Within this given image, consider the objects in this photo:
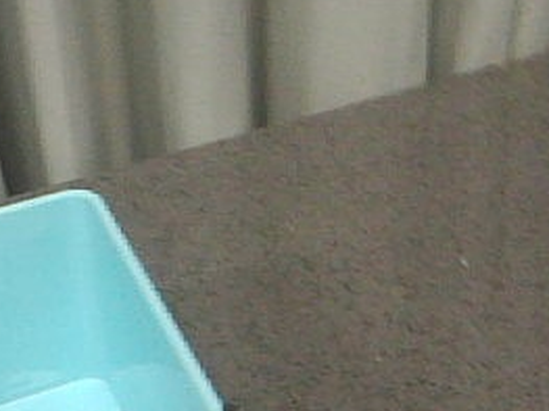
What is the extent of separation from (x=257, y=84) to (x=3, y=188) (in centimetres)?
18.7

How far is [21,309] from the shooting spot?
44.1 cm

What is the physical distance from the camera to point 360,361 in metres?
0.486

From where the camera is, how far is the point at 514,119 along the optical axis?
67.7 cm

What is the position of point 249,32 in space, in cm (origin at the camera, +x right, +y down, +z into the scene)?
(-1.7, -11.2, 67.3)

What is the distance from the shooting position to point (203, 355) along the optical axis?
1.616 ft

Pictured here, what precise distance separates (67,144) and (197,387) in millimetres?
346

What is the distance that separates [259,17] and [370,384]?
0.986ft

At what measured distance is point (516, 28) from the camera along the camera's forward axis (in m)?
0.756

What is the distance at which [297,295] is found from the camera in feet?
1.741

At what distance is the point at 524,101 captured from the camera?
0.698 meters

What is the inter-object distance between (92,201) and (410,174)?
0.851ft

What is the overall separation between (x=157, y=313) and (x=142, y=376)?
0.049 metres

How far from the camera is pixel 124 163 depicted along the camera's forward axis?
70.3cm

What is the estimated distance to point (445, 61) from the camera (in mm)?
751

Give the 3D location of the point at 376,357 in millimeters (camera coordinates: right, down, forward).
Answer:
(48, 72, 488)

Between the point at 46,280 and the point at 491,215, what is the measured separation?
26.5cm

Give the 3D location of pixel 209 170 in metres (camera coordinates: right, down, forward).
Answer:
(-0.041, -0.022, 0.643)
